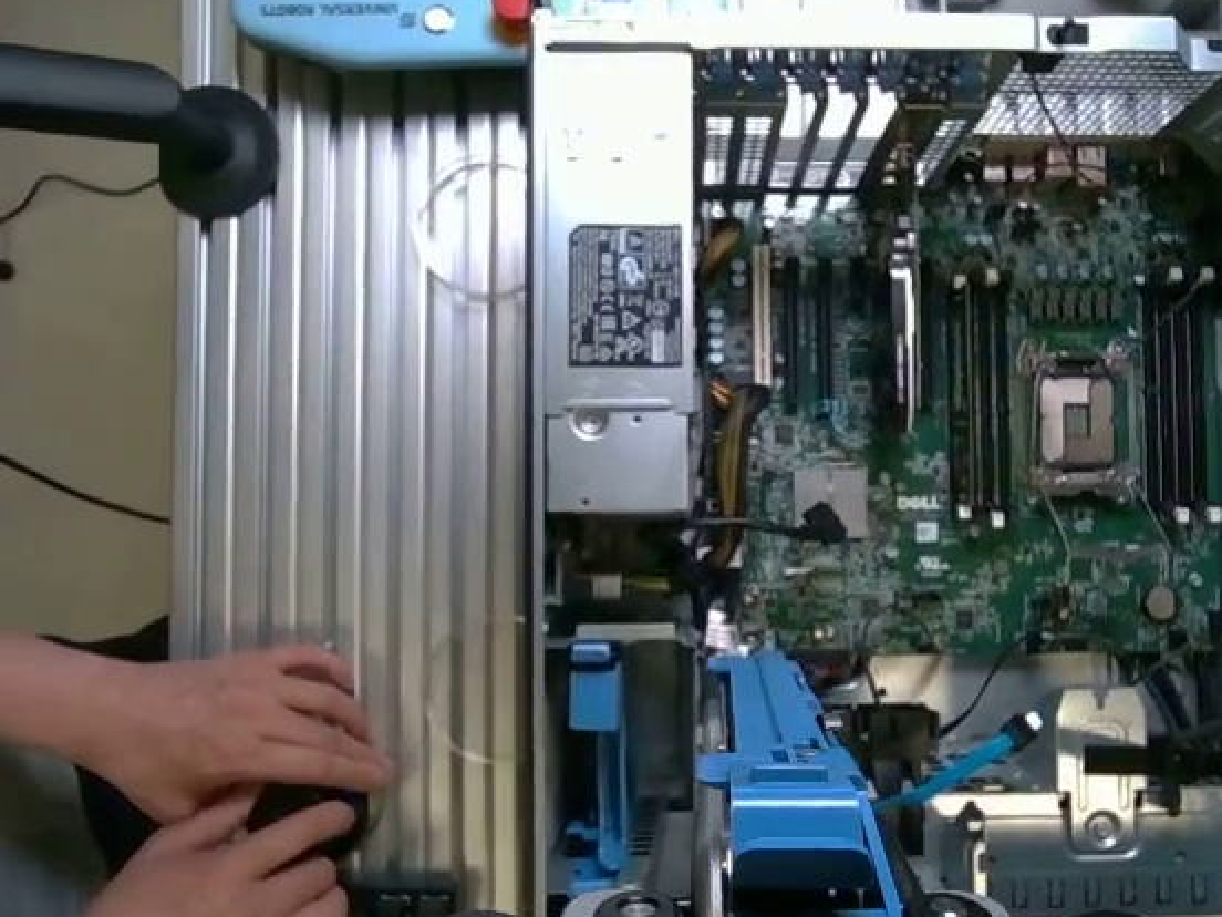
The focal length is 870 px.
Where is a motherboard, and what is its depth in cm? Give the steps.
Location: (1010, 450)
Opposite edges: (958, 186), (969, 653)
Apparent span = √((969 - 958)² + (653 - 186)²) = 467 px
Real span ≈ 29.1 cm
Depth = focal length × real span / apparent span = 870 × 29.1 / 467 = 54.2 cm
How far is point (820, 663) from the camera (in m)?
0.532
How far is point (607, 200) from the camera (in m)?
0.390
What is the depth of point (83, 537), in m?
1.375
